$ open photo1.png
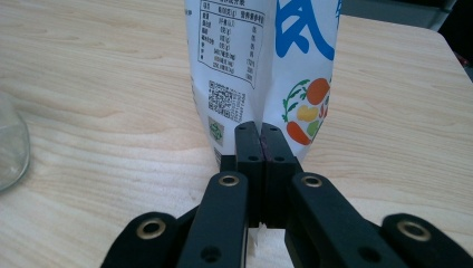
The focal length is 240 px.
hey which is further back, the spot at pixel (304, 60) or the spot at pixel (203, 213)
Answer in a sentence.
The spot at pixel (304, 60) sits farther back.
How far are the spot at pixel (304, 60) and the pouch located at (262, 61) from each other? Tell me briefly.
1.7 centimetres or so.
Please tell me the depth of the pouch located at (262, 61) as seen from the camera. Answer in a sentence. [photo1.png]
The depth is 10.0 centimetres.
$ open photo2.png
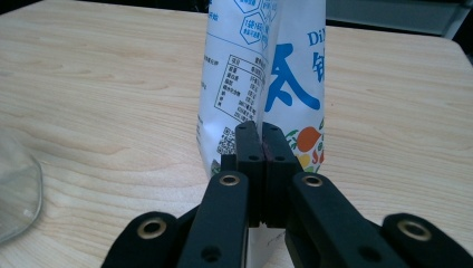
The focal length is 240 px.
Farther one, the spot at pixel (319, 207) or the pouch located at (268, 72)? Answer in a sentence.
The pouch located at (268, 72) sits farther back.
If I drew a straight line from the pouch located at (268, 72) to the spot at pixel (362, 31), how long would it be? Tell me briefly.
Looks like 34.4 centimetres.
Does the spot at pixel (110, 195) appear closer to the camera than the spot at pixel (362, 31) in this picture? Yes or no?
yes
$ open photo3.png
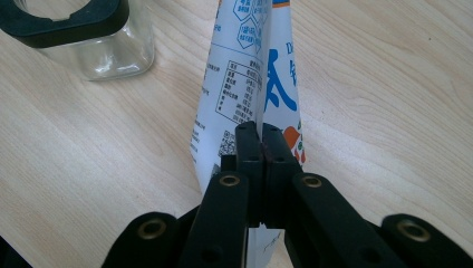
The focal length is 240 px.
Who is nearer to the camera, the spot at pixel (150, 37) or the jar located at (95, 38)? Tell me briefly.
Looks like the jar located at (95, 38).
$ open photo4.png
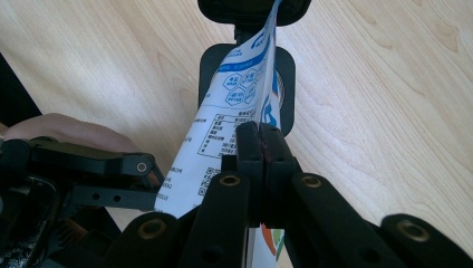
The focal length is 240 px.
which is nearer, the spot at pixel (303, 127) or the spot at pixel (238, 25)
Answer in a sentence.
It's the spot at pixel (238, 25).
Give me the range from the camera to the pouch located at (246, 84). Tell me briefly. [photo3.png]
12.4 centimetres or so.
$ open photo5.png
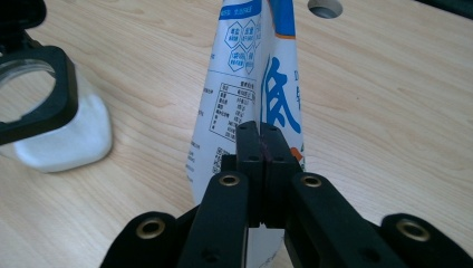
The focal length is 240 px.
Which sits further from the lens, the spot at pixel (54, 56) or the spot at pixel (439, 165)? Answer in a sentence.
The spot at pixel (439, 165), it's more distant.
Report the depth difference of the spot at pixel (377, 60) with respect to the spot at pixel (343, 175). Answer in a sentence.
I'd say 6.5 centimetres.
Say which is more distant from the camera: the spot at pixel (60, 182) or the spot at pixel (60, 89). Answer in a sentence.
That's the spot at pixel (60, 182).
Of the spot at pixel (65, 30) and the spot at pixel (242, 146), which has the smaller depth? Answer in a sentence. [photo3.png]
The spot at pixel (242, 146) is closer to the camera.
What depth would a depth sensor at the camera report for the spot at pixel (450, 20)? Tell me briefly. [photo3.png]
Around 23.7 centimetres.
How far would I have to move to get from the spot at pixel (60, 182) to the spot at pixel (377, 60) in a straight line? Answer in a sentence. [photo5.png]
It comes to 36.9 centimetres.
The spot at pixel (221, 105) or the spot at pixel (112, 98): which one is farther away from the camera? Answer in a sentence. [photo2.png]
The spot at pixel (112, 98) sits farther back.
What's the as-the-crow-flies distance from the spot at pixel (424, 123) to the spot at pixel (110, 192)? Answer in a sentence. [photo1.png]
That's roughly 26.1 centimetres.
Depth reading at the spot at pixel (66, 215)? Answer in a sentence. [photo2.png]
The camera is 17.0 centimetres from the spot at pixel (66, 215).
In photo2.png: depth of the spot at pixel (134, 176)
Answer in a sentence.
I'd estimate 19.3 centimetres.
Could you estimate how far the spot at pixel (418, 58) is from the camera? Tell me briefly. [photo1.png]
About 29.8 centimetres from the camera.
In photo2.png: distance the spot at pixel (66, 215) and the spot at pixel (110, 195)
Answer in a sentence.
It's about 3.0 centimetres.
